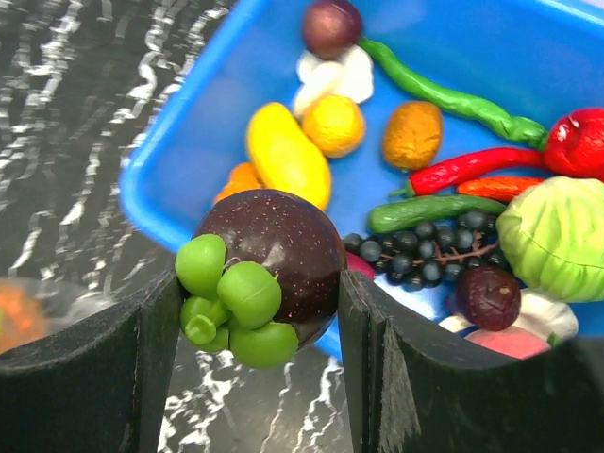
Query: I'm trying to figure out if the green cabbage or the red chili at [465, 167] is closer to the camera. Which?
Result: the green cabbage
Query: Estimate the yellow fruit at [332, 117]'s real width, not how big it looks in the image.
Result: about 0.056 m
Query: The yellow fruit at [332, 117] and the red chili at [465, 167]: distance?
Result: about 0.130 m
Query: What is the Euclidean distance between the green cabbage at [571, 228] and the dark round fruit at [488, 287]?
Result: about 0.070 m
